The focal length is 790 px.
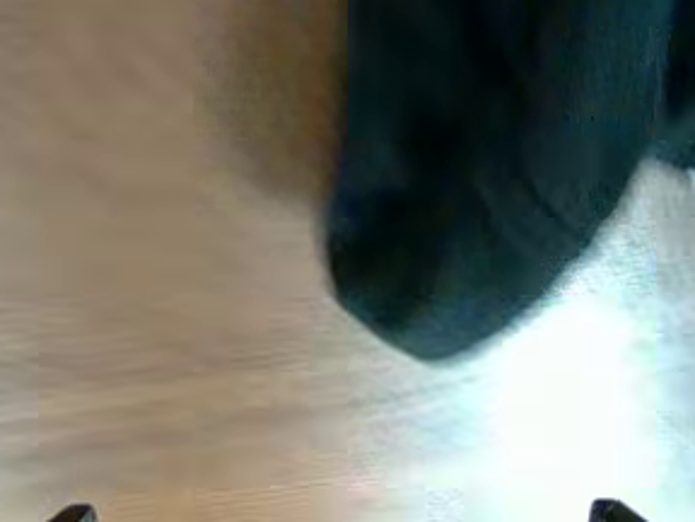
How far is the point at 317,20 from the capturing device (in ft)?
0.44

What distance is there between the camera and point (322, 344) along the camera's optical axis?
176mm

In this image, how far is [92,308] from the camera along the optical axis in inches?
6.17

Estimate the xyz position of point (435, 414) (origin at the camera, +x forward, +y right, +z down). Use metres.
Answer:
(0.198, 0.022, 0.039)

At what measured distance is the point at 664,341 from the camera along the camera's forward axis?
20.1 cm

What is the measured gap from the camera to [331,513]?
8.35 inches

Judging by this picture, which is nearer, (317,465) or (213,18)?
(213,18)

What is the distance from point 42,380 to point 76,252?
3.4 centimetres

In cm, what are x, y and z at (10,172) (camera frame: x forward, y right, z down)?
(13.7, -5.9, -1.5)

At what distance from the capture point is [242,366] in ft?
0.57

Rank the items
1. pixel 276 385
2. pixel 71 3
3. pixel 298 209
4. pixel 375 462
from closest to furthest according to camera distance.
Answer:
pixel 71 3, pixel 298 209, pixel 276 385, pixel 375 462

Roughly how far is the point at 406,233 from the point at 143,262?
0.170 ft

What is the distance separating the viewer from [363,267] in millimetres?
160

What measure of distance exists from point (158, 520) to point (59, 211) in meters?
0.09

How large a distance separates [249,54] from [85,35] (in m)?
0.03

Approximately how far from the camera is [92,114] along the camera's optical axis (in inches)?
5.28

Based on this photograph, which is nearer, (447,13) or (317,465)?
(447,13)

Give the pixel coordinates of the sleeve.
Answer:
[515, 119]
